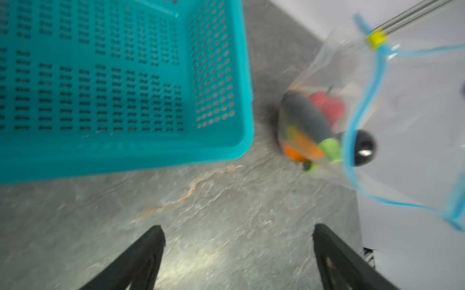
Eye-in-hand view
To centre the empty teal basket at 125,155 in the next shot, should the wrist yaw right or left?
Left
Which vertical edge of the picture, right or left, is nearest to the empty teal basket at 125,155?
Left
